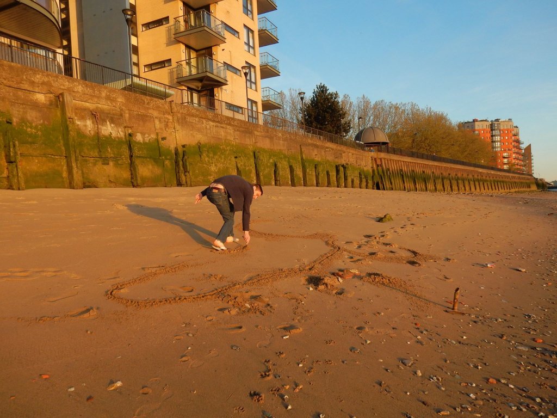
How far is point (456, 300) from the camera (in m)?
3.916
